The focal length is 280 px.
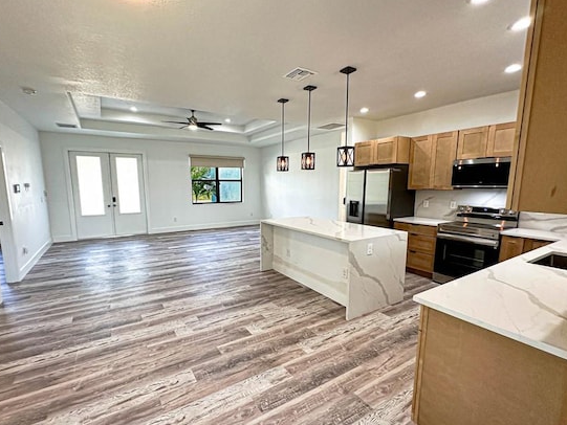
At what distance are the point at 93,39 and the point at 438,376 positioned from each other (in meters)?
3.55

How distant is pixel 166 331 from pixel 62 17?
2802 millimetres

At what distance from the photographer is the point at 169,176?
7.86 m

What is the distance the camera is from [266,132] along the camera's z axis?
297 inches

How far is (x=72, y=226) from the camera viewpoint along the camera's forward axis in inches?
264

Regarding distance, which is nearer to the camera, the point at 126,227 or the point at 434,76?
the point at 434,76

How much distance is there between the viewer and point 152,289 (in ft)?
12.4

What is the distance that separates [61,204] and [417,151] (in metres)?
7.93

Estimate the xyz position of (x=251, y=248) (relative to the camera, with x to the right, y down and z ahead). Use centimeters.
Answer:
(-75, 82, 617)

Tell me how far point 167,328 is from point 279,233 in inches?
90.2

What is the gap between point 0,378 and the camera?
2.00m

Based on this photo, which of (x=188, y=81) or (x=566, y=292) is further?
(x=188, y=81)

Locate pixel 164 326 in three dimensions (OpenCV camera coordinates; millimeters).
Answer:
(-1272, 1207, 2829)

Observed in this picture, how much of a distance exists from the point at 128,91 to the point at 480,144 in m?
4.88

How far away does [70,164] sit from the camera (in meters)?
6.62

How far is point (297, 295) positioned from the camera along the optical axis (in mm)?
3675

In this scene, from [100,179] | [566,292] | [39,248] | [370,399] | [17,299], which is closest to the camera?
[566,292]

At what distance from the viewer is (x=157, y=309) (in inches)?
126

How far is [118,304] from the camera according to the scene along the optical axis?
331 centimetres

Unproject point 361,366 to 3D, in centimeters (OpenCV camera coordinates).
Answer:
(63, 128, 227)

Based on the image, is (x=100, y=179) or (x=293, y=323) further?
(x=100, y=179)

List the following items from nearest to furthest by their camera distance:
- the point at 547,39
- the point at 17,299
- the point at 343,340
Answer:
the point at 547,39, the point at 343,340, the point at 17,299

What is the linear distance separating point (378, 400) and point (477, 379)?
82 cm
